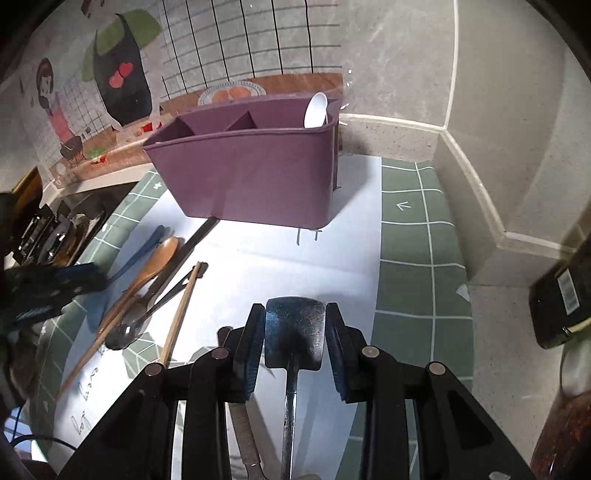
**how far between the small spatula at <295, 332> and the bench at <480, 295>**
172 millimeters.

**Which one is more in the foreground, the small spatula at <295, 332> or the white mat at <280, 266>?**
The small spatula.

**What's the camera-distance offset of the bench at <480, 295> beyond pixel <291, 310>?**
40 millimeters.

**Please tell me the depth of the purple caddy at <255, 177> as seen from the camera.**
177 millimeters.

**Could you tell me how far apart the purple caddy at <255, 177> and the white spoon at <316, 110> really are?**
83 millimeters.

